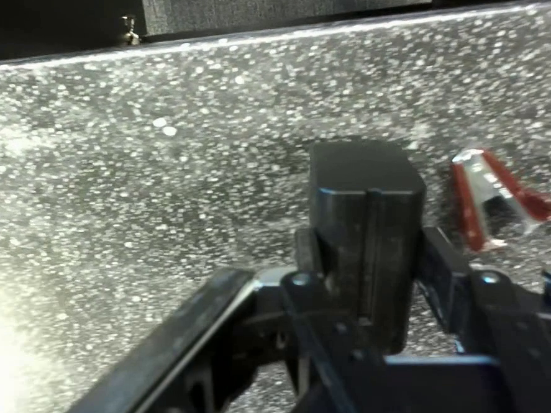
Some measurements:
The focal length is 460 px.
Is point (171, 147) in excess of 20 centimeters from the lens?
Yes.
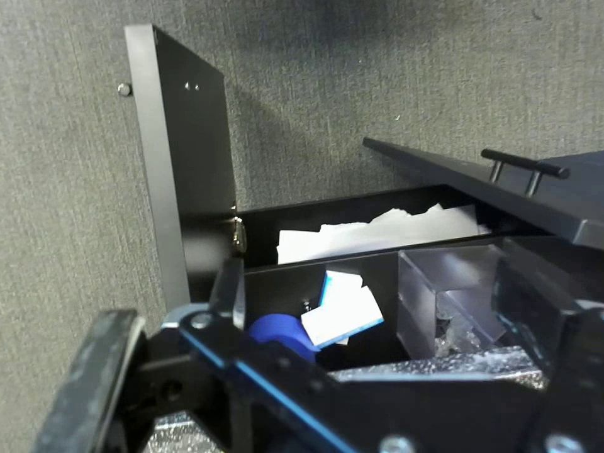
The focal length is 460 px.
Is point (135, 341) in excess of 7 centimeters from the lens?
Yes.
